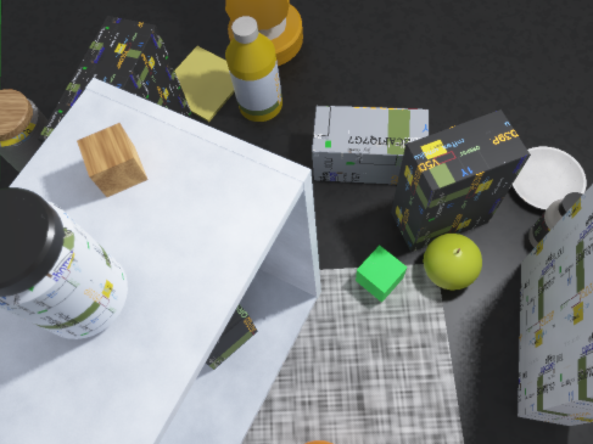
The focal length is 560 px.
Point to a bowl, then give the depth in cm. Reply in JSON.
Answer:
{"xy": [549, 176], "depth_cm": 71.8}

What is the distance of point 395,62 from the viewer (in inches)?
31.95

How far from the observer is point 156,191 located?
0.401m

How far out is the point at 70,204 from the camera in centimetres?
40.2

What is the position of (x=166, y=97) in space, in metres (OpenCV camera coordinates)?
(-0.156, -0.149, 0.664)

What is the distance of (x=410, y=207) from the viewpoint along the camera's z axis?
0.625 metres

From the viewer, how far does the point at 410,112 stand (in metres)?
0.686

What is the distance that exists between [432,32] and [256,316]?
19.54 inches

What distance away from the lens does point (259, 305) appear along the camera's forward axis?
26.23 inches

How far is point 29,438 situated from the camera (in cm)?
33.8

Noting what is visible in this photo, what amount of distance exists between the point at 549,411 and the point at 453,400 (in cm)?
10.7

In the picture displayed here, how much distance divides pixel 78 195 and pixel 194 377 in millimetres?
160

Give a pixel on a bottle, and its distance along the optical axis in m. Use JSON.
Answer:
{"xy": [253, 71], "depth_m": 0.687}

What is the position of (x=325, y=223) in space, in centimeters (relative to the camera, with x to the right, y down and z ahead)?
(3.7, 0.2, 71.7)

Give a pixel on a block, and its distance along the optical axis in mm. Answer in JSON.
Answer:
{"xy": [380, 274], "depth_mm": 641}

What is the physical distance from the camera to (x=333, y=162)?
2.276ft

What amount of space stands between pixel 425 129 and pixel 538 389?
0.314 meters
